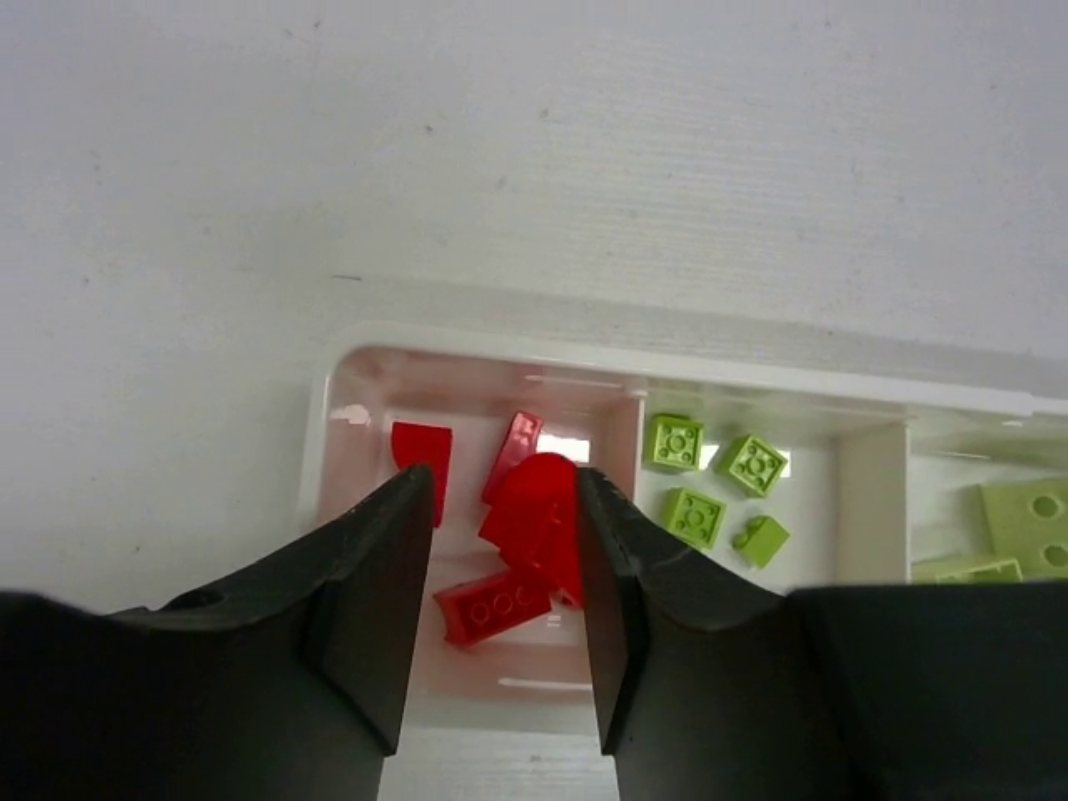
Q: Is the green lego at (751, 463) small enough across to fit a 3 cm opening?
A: yes
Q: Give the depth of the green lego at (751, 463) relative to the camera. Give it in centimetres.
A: 22.3 cm
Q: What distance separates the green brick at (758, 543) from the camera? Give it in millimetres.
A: 222 mm
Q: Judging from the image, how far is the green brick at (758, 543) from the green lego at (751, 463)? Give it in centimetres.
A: 2.7 cm
